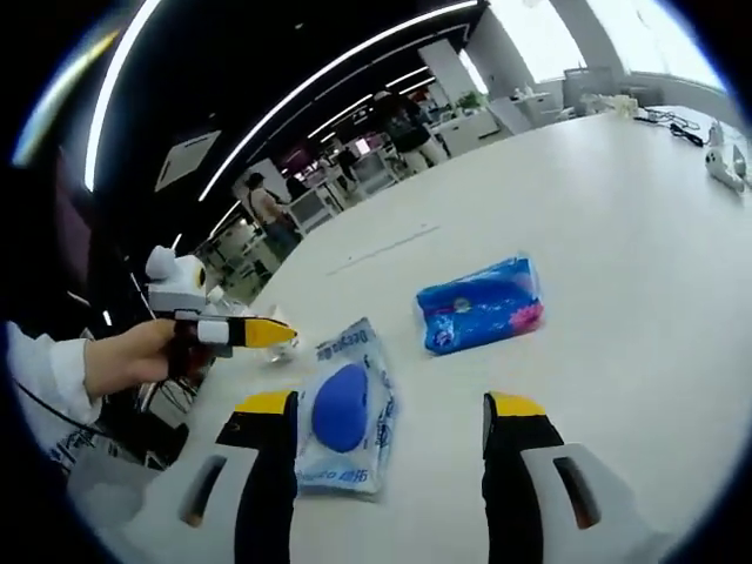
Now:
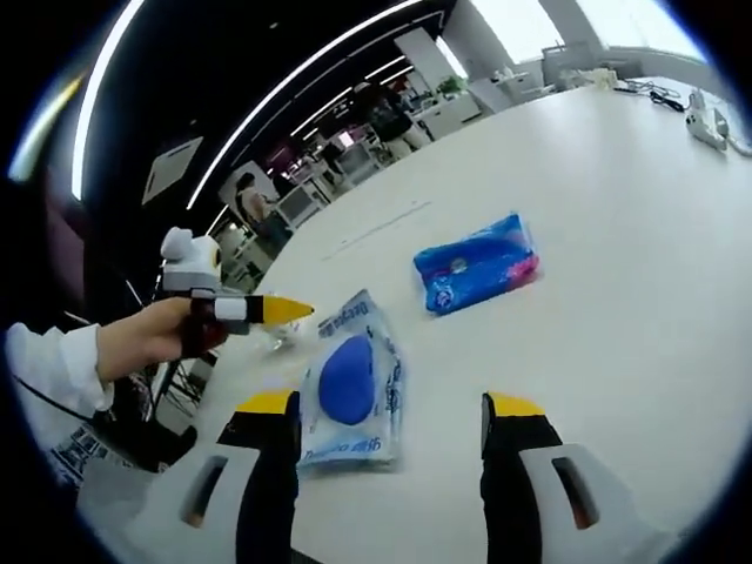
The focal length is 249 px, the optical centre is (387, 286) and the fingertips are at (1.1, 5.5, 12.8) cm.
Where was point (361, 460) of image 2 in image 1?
[347, 489]
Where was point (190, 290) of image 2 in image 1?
[174, 312]
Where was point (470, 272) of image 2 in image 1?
[473, 313]
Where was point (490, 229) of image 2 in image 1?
[498, 268]
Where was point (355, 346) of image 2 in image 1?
[351, 374]
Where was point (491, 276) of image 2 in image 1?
[493, 321]
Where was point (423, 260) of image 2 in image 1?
[426, 297]
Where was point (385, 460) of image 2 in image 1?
[370, 492]
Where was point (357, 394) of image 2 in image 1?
[349, 423]
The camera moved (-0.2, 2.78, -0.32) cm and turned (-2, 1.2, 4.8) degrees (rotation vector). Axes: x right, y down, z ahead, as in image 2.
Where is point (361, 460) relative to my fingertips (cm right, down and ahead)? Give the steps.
Match in image 1: (347, 489)
Lens distortion: too large to triangulate
Depth by eye ≈ 16.6 cm
Right of the camera ≈ -2.1 cm
Down from the camera ≈ 14.2 cm
Offset = (right, down, depth) − fingertips = (-2.1, 14.2, 16.6) − (1.1, 5.5, 12.8) = (-3.2, 8.7, 3.8) cm
Would closing now pinch that exact spot? no
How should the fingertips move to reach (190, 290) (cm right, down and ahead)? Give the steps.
Match in image 1: (174, 312)
Lens distortion: too large to triangulate
Depth by eye ≈ 20.3 cm
Right of the camera ≈ -20.9 cm
Down from the camera ≈ 0.5 cm
Offset = (right, down, depth) − fingertips = (-20.9, 0.5, 20.3) − (1.1, 5.5, 12.8) = (-22.0, -5.0, 7.5) cm
Would closing now pinch that exact spot? no
